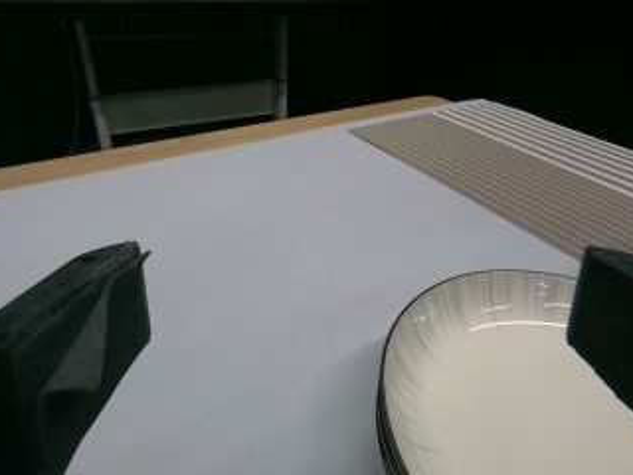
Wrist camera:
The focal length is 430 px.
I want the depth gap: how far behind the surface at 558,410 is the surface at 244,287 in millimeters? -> 73
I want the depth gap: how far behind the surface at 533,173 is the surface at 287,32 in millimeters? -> 1246
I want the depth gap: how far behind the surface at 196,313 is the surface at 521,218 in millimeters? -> 116
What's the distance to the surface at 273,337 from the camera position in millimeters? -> 254
